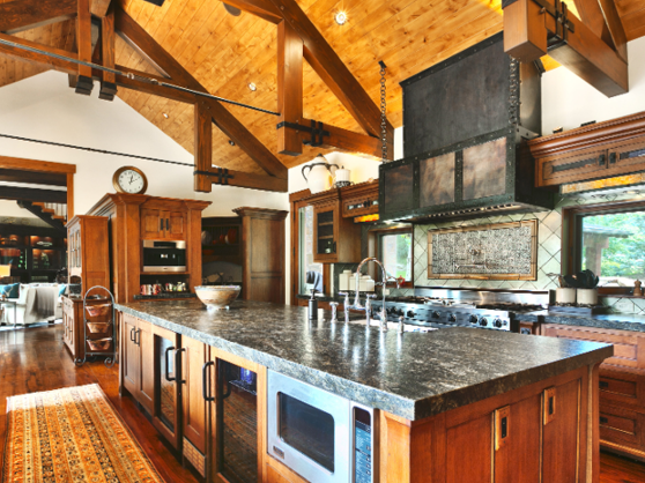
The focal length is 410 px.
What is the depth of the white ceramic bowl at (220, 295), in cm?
312.5
